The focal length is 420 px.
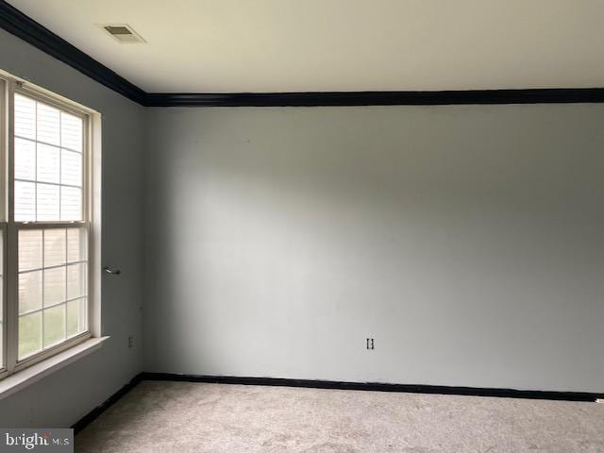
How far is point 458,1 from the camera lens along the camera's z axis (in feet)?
6.56

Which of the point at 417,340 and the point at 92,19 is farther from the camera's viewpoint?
the point at 417,340

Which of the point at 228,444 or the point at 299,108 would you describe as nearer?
the point at 228,444

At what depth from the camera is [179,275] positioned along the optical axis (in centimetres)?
363

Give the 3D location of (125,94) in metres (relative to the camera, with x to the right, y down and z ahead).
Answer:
(-1.40, -1.05, 3.30)

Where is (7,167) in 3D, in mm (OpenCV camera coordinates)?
(-1557, -311, 2195)

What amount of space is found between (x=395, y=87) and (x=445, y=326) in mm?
1989

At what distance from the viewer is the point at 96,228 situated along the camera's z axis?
300 centimetres

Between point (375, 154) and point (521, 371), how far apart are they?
2.13 metres

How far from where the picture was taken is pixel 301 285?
3553 millimetres

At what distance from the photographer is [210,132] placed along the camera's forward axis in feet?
11.8

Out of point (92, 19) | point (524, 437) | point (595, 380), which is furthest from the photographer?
point (595, 380)

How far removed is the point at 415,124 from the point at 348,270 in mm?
1343

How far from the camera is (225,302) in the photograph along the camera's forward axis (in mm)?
3600

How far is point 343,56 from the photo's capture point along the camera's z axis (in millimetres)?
2691

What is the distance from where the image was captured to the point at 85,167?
2949mm

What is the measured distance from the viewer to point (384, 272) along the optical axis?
11.5 ft

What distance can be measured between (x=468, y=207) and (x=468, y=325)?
97 centimetres

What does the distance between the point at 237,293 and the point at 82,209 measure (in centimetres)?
138

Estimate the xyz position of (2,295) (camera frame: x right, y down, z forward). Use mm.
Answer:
(-1569, 363, 2178)

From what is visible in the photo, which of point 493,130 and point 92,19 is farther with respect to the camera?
point 493,130

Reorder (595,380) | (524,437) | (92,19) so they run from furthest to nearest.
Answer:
1. (595,380)
2. (524,437)
3. (92,19)

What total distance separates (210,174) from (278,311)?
1.32 meters
